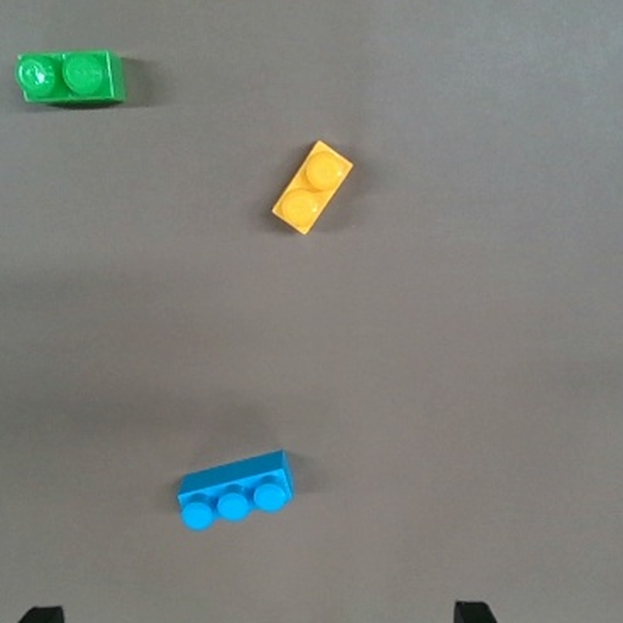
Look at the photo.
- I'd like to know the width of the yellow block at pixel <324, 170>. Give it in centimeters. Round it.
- Around 3 cm across.
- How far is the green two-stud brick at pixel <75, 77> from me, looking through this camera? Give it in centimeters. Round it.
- 44 cm or so.
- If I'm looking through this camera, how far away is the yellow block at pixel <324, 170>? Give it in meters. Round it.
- Roughly 0.47 m.
